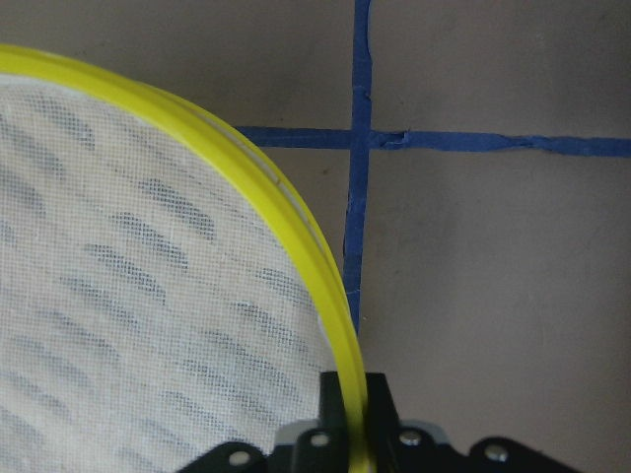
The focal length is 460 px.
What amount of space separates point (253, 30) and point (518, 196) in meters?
0.16

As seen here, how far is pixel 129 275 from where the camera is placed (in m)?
0.16

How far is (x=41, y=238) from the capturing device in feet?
0.52

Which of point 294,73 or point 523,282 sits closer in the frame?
point 294,73

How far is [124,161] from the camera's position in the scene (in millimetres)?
146

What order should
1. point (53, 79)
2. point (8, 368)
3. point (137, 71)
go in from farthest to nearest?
1. point (137, 71)
2. point (8, 368)
3. point (53, 79)

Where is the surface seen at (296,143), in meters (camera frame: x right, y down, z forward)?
(-0.011, -0.048, 0.238)

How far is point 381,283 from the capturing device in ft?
0.84

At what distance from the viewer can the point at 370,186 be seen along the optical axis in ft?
0.80

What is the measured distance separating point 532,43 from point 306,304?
0.610ft

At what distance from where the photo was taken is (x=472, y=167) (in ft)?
0.81

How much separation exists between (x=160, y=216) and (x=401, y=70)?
14.8 cm

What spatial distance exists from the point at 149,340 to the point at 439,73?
186mm

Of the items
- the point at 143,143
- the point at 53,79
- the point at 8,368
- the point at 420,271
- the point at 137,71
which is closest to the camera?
the point at 53,79

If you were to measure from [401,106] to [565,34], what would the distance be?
0.09 metres

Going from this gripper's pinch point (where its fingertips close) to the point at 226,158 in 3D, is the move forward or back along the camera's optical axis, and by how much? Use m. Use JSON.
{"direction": "back", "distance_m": 0.038}

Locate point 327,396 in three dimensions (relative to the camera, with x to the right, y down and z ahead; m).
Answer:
(0.003, 0.049, 0.139)

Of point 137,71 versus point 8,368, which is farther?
point 137,71

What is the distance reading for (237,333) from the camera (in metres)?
0.16

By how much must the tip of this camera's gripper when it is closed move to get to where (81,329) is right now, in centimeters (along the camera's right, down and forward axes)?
(-9.7, -2.4, 0.5)

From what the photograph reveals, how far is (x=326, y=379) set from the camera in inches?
5.85

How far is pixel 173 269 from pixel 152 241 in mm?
11

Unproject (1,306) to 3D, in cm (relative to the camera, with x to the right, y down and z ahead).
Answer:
(-11.2, 2.5, 16.2)

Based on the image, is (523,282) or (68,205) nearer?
(68,205)

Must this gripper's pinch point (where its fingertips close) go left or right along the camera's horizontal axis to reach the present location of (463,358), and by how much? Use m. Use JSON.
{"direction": "right", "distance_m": 0.074}

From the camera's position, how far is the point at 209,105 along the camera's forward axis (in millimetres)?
233

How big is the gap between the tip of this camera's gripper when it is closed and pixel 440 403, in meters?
0.14
